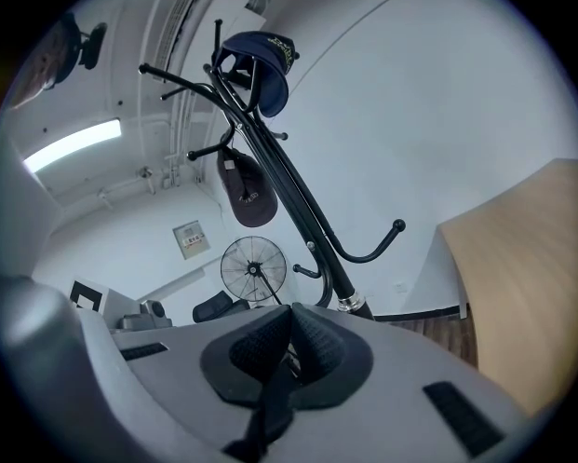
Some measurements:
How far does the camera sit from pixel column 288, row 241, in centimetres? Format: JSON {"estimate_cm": 161.4}
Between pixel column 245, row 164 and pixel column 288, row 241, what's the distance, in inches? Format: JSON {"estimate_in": 48.8}
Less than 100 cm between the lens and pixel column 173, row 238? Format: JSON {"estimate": false}
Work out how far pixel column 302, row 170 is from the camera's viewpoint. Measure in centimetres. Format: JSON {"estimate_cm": 115.2}
